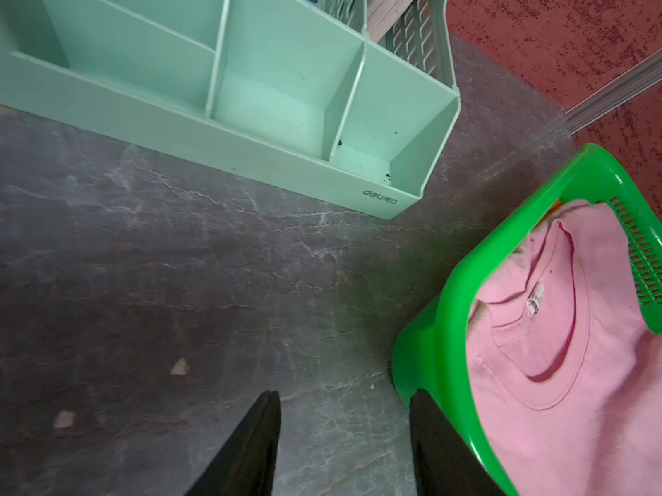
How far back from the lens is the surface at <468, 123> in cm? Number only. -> 37.3
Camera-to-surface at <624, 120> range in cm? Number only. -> 50.5
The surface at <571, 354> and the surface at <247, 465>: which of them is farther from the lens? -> surface at <571, 354>
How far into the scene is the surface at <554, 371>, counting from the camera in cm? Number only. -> 21.7
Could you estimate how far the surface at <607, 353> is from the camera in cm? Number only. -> 25.0
